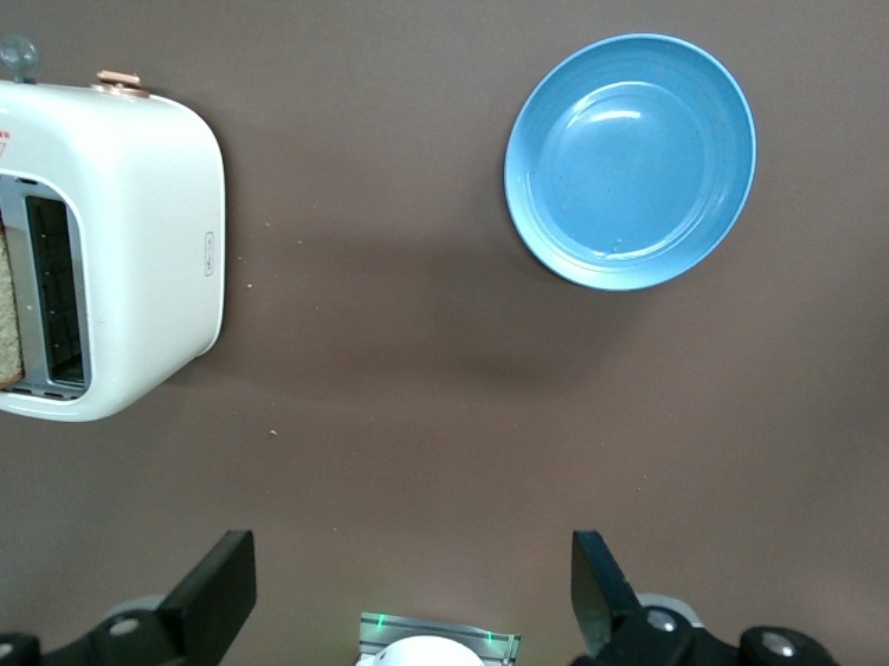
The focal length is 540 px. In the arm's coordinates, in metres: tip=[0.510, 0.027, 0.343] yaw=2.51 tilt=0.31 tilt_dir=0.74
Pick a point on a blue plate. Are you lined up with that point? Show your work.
Blue plate: at (631, 153)
Spot straight below the gripper: (460, 260)
Gap right in the image ~ 0.142 m
Gap up in the image ~ 0.092 m
Image right, in the arm's axes = (cos(yaw), sin(yaw)) = (cos(2.51), sin(2.51)) = (-0.807, 0.590)
Image up, in the arm's axes = (-sin(yaw), cos(yaw)) = (-0.590, -0.807)
Move = gap right * image right + gap up * image up = 0.142 * (-0.807, 0.590) + 0.092 * (-0.590, -0.807) = (-0.169, 0.010) m
Target = tip + move = (0.510, 0.027) + (-0.169, 0.010) = (0.341, 0.037) m
Distance to move = sqrt((-0.169)**2 + 0.010**2) = 0.169 m
Lined up (within 0.02 m)? 0.169 >= 0.02, so no
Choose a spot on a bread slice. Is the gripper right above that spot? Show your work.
Bread slice: at (10, 346)
Spot straight below the gripper: (460, 260)
Gap right in the image ~ -0.296 m
Gap up in the image ~ -0.016 m
Image right, in the arm's axes = (cos(yaw), sin(yaw)) = (cos(2.51), sin(2.51)) = (-0.807, 0.590)
Image up, in the arm's axes = (-sin(yaw), cos(yaw)) = (-0.590, -0.807)
Move = gap right * image right + gap up * image up = -0.296 * (-0.807, 0.590) + (-0.016) * (-0.590, -0.807) = (0.248, -0.162) m
Target = tip + move = (0.510, 0.027) + (0.248, -0.162) = (0.758, -0.135) m
Distance to move = sqrt(0.248**2 + (-0.162)**2) = 0.296 m
Lined up (within 0.02 m)? 0.296 >= 0.02, so no
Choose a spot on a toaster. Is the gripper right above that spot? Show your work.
Toaster: at (113, 186)
Spot straight below the gripper: (460, 260)
Gap right in the image ~ -0.207 m
Gap up in the image ~ 0.085 m
Image right, in the arm's axes = (cos(yaw), sin(yaw)) = (cos(2.51), sin(2.51)) = (-0.807, 0.590)
Image up, in the arm's axes = (-sin(yaw), cos(yaw)) = (-0.590, -0.807)
Move = gap right * image right + gap up * image up = -0.207 * (-0.807, 0.590) + 0.085 * (-0.590, -0.807) = (0.117, -0.191) m
Target = tip + move = (0.510, 0.027) + (0.117, -0.191) = (0.627, -0.164) m
Distance to move = sqrt(0.117**2 + (-0.191)**2) = 0.224 m
Lined up (within 0.02 m)? 0.224 >= 0.02, so no
